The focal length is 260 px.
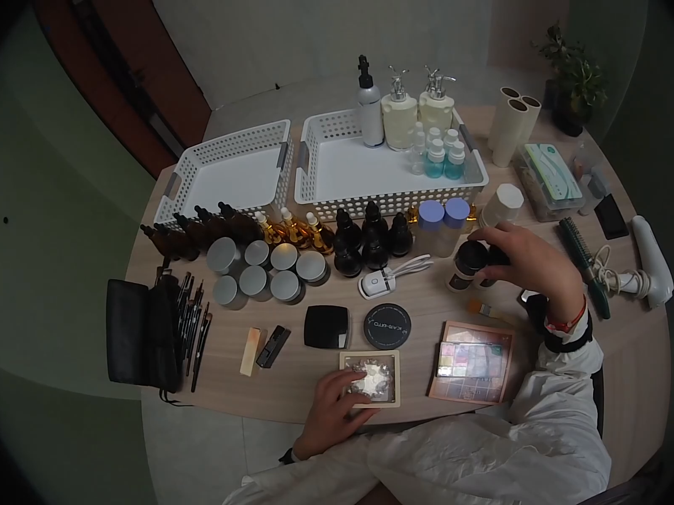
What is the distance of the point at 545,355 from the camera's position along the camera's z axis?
0.830 ft

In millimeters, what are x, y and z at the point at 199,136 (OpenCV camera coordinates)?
(-1286, -1057, 1982)

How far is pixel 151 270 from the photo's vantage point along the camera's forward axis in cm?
51.0

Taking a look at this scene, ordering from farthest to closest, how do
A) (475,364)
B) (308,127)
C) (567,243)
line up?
(308,127) > (567,243) > (475,364)

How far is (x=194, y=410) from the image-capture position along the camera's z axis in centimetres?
100.5

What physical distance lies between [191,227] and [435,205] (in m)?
0.430

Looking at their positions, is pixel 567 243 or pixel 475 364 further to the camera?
pixel 567 243

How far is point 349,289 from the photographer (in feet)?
1.402

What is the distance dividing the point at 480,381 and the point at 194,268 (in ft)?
1.936

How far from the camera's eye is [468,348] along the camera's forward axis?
0.330m

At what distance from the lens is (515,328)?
0.329m

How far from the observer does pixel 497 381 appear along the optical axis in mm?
303

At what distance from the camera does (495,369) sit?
308 millimetres

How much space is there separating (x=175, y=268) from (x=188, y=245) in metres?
0.089

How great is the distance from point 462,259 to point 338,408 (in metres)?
0.260

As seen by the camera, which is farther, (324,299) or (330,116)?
(330,116)

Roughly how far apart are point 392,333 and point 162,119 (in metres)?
2.224

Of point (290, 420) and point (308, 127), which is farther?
point (308, 127)

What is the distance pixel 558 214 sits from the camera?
370mm

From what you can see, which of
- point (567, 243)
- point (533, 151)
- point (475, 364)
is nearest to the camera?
point (475, 364)

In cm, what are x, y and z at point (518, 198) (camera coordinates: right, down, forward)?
(28.9, -8.4, 33.5)

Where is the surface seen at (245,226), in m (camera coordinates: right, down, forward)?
(-0.171, -0.047, 0.461)

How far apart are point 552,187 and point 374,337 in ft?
1.370
